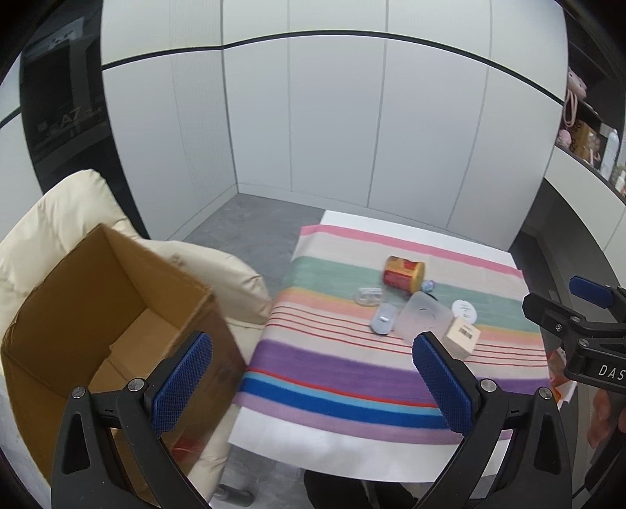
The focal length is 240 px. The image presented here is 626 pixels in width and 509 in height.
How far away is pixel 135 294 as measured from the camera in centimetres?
37.7

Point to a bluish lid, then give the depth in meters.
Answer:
(384, 319), 0.363 meters

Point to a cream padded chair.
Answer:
[219, 270]

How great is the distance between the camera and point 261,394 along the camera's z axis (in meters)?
0.289

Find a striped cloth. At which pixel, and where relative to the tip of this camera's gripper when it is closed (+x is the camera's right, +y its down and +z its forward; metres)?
(337, 368), offset (0.038, 0.112, 0.188)

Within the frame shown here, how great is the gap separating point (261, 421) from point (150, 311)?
32.4cm

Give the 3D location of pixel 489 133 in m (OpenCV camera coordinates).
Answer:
(0.811, -0.600, 0.737)

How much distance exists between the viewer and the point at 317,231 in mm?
539

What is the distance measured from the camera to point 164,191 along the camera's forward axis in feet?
3.285

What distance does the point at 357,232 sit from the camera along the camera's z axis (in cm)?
53.7

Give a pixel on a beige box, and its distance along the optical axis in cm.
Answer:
[463,337], 29.8 cm

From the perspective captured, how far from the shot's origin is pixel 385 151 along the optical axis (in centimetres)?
104.2

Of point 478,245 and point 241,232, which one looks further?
point 241,232

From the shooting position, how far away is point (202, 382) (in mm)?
221

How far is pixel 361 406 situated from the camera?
0.910 ft

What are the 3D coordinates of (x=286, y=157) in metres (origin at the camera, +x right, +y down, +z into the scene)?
(-0.138, -0.622, 1.277)

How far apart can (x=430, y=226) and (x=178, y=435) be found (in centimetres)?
137.0

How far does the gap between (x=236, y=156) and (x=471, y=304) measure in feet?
4.941

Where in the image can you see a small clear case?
(369, 295)

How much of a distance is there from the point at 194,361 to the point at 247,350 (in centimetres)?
32.4

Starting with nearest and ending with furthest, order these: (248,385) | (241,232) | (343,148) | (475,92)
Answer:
(248,385) < (475,92) < (343,148) < (241,232)

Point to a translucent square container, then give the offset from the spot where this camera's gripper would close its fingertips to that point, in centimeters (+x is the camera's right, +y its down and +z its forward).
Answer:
(425, 318), offset (17.8, 4.7, 20.5)

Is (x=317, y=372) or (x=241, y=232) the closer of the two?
(x=317, y=372)
